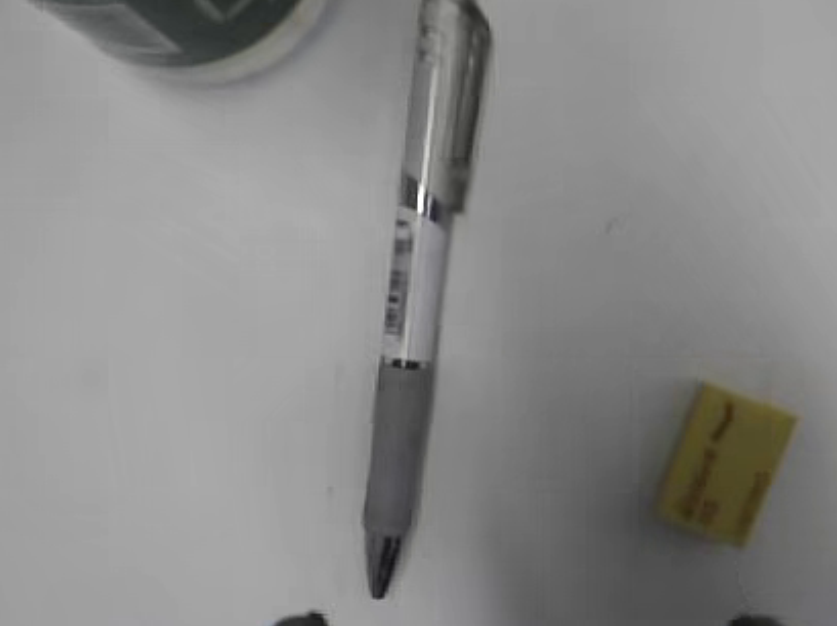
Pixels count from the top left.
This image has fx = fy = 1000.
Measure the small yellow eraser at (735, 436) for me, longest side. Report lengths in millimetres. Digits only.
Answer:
31
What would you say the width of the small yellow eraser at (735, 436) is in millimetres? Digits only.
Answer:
21
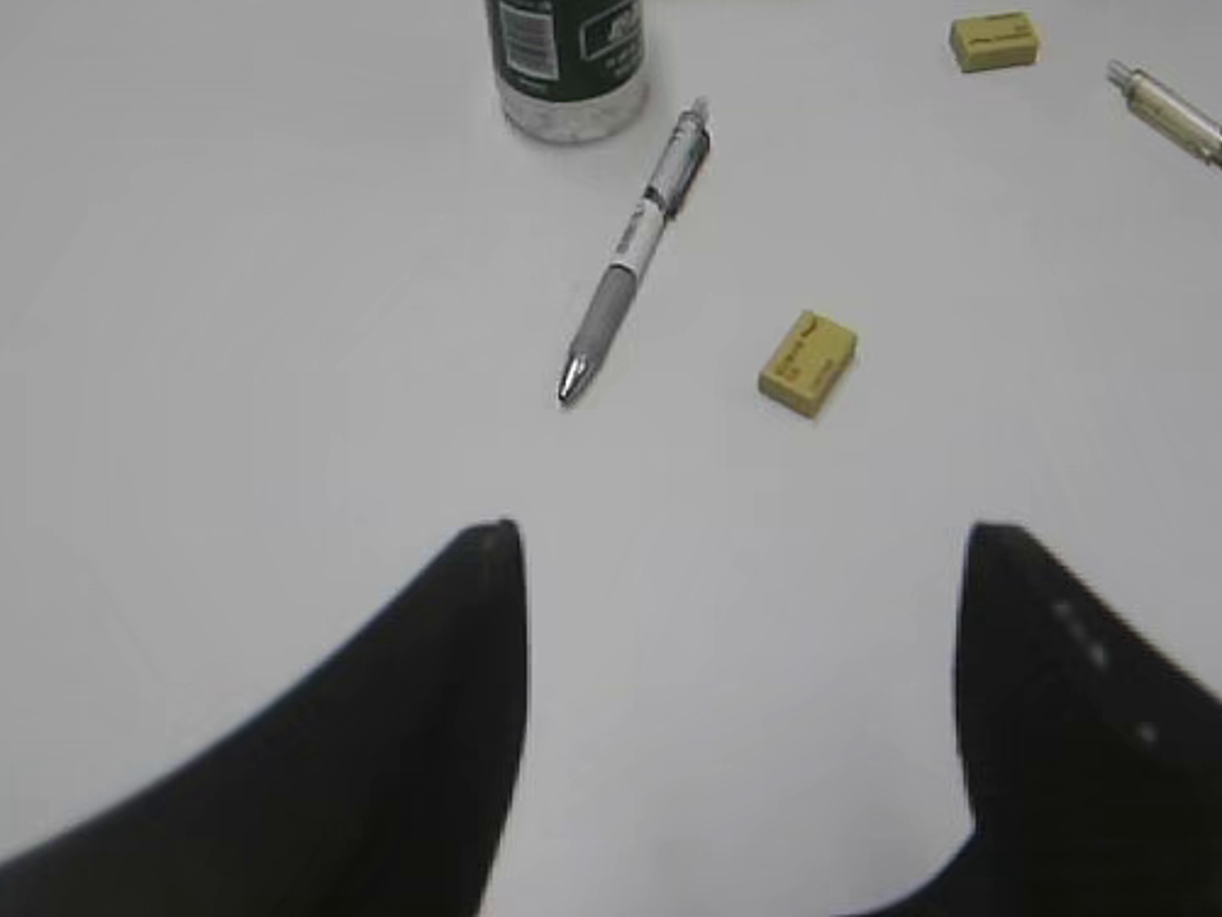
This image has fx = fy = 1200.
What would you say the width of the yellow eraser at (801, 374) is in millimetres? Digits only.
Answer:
21
